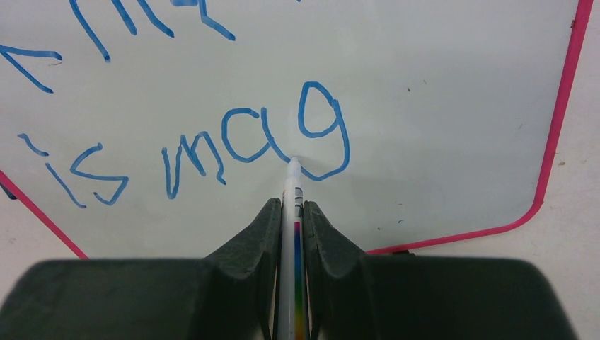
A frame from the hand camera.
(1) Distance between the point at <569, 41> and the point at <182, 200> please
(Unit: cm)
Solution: Somewhere around 23.9 centimetres.
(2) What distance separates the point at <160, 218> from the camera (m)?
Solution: I'd say 0.222 metres.
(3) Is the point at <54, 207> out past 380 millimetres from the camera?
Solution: No
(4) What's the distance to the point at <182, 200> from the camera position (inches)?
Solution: Looks like 8.4 inches.
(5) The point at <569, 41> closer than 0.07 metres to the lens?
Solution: No
